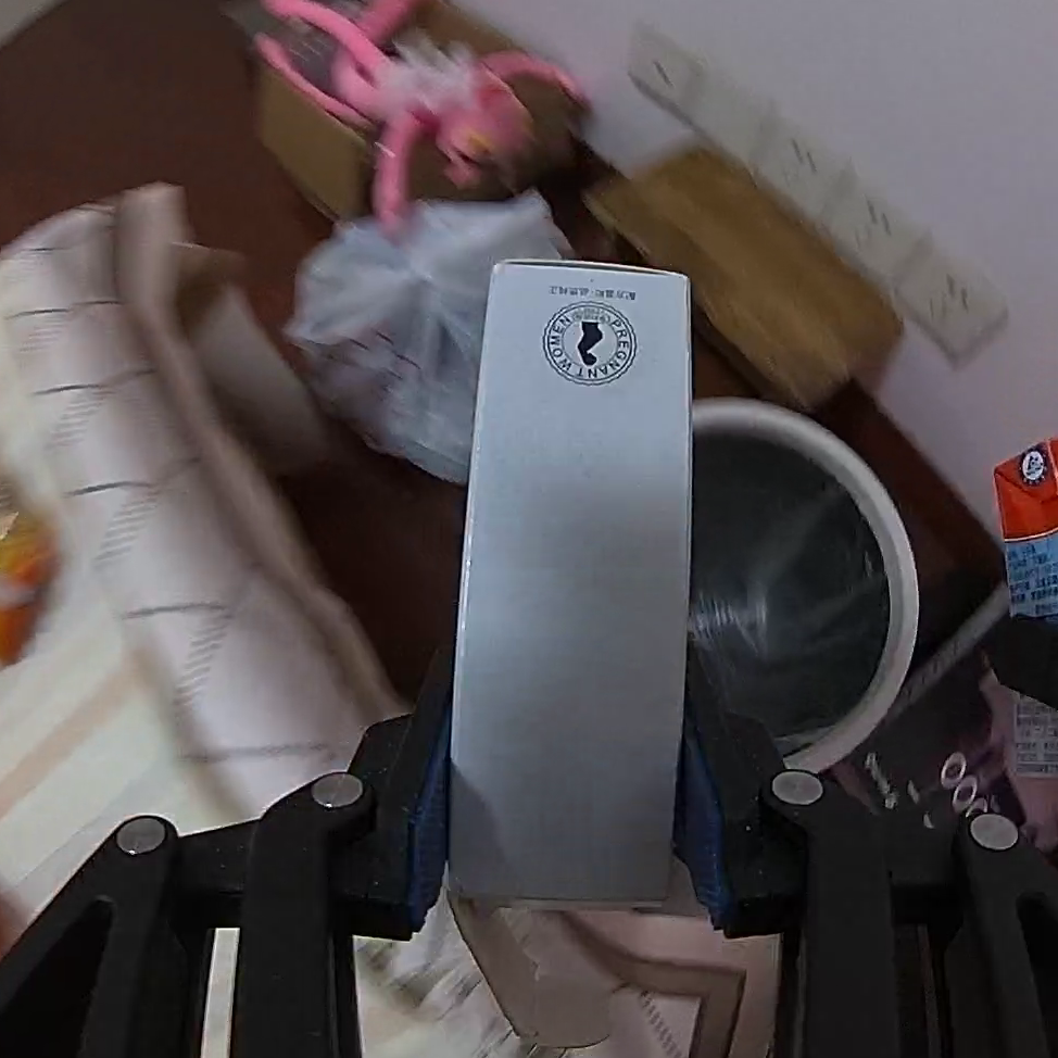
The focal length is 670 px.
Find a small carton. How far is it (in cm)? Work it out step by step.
Location: (566, 726)
Edge pixels: (462, 577), (688, 589)
Size in the image = √((688 − 462)² + (589 − 577)²) = 226 px
Actual size ≈ 3.2 cm
Distance = focal length × actual size ÷ size in the image = 670 × 3.2 ÷ 226 = 9.5 cm
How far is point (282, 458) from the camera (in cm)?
66.2
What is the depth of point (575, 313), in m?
0.102
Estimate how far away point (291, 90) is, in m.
0.674
